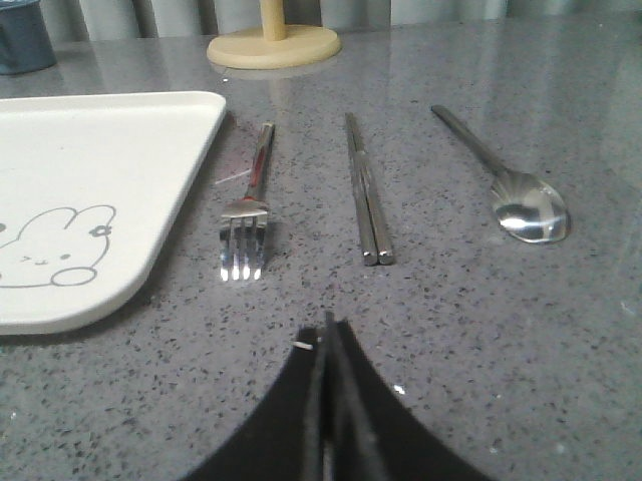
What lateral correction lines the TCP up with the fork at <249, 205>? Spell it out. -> left: four centimetres
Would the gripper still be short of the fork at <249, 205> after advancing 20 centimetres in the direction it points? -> nope
